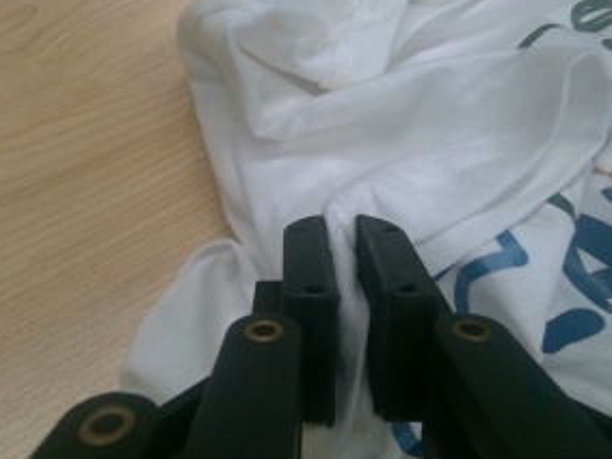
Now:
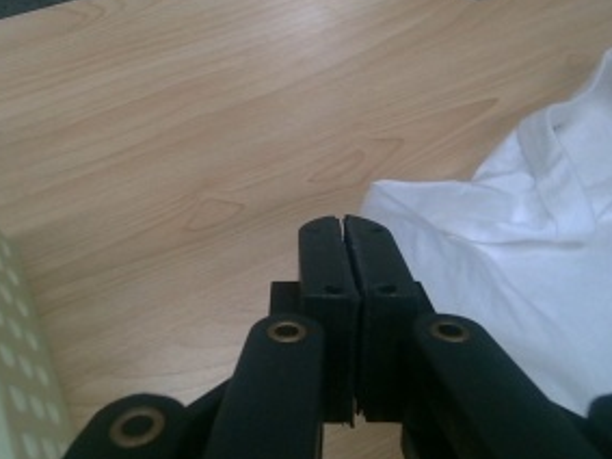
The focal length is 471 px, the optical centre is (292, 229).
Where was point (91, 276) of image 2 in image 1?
out of view
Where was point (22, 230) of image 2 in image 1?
out of view
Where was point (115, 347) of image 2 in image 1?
out of view
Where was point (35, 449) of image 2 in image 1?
out of view
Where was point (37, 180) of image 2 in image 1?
out of view
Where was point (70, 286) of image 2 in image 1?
out of view
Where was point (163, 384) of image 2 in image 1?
out of view
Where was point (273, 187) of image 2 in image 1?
out of view
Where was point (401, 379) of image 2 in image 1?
on the gripper
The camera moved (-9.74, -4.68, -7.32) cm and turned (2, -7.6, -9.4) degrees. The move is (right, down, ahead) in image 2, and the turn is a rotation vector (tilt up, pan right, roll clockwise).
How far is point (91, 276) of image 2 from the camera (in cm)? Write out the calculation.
In image 1: out of view, so can't triangulate
Estimated depth ≈ 21.7 cm
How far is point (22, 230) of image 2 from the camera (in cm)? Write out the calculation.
In image 1: out of view, so can't triangulate
Estimated depth ≈ 22.5 cm
